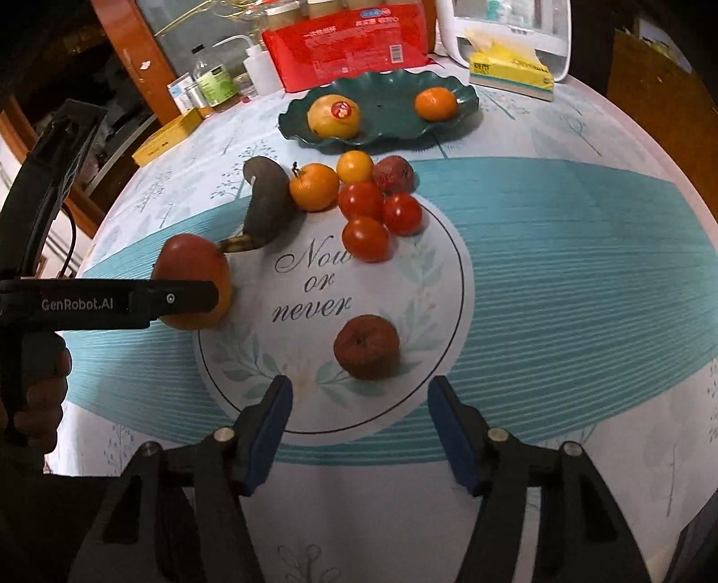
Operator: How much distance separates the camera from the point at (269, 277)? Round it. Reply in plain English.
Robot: It's about 7 inches away.
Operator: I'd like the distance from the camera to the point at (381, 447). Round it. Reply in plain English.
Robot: Its depth is about 5 inches.
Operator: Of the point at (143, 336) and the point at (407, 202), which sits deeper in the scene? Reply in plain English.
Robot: My answer is the point at (143, 336).
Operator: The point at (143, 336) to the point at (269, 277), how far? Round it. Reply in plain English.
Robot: Roughly 6 inches in a straight line.
